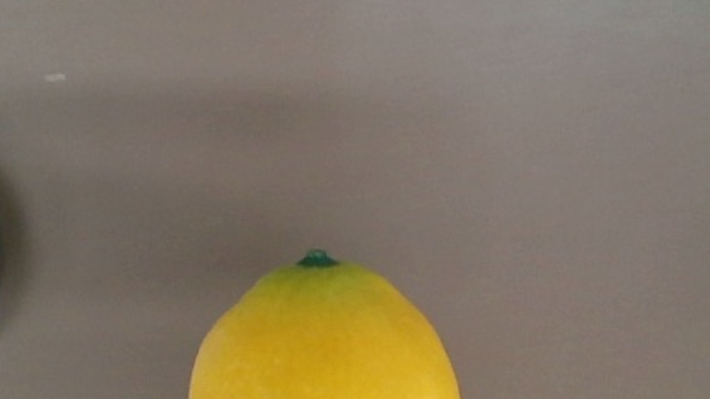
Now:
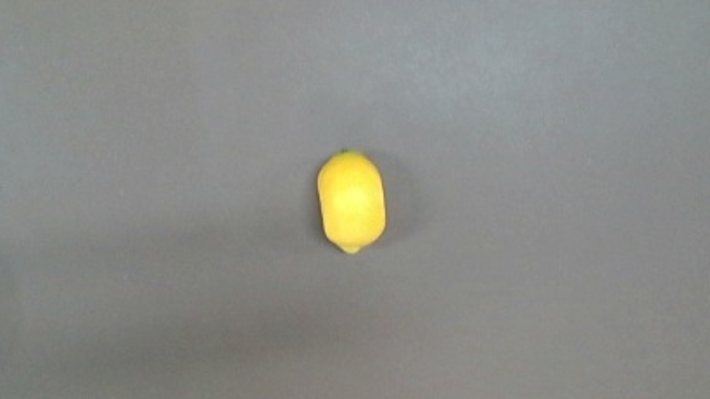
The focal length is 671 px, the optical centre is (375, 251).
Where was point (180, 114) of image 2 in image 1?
[324, 4]
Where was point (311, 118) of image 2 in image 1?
[510, 32]
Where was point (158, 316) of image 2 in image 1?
[255, 276]
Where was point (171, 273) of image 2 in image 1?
[281, 223]
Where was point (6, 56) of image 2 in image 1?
out of view
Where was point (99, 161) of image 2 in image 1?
[201, 57]
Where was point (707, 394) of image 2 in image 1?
out of view
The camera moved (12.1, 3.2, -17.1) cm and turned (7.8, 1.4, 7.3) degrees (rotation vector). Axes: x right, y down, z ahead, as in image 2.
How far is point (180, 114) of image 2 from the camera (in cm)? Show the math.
In image 1: (324, 4)
Lens distortion: small
Without the rotation = (324, 4) rotated by (-7.8, -1.4, -7.3) degrees = (286, 112)
Parallax in x = 286 - 180 = 106 px
Pixels from centre = 286 - 375 = -89 px
Depth = (focal length × move right - pixels from centre × move ahead) / parallax = (671 × 12.1 - (-89) × (-17.1)) / 106 = (8119.1 - 1521.9) / 106 = 6597.2 / 106 = 62.2 cm
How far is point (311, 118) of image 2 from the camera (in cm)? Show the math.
In image 1: (510, 32)
Lens distortion: small
Without the rotation = (510, 32) rotated by (-7.8, -1.4, -7.3) degrees = (467, 116)
Parallax in x = 467 - 311 = 156 px
Pixels from centre = 467 - 375 = 92 px
Depth = (focal length × move right - pixels from centre × move ahead) / parallax = (671 × 12.1 - 92 × (-17.1)) / 156 = (8119.1 - (-1573.2)) / 156 = 9692.3 / 156 = 62.1 cm
